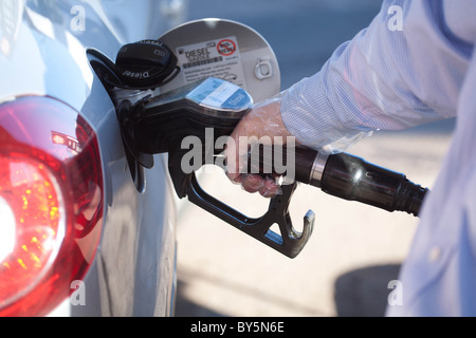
the black fuel cap camera range - 1.069 m.
the black fuel cap width, estimated - 0.069 m.
estimated depth of the warning sticker seen at (212, 60) - 1.172 m.
point-to-point distance the black fuel cap seen at (146, 63)–the warning sticker seen at (212, 60) - 0.126 m.
